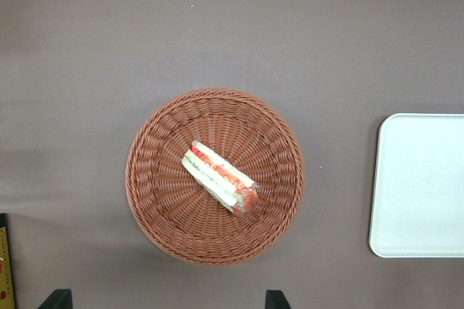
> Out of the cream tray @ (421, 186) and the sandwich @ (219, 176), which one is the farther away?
The cream tray lies farther out.
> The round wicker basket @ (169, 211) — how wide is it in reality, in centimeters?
I'd say 29.4 centimeters.
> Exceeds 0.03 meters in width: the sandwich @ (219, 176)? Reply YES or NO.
YES.
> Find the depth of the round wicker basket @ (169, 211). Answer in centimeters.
58.9 centimeters from the camera.
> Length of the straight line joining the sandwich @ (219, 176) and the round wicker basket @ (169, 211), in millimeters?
I'd say 145 millimeters.
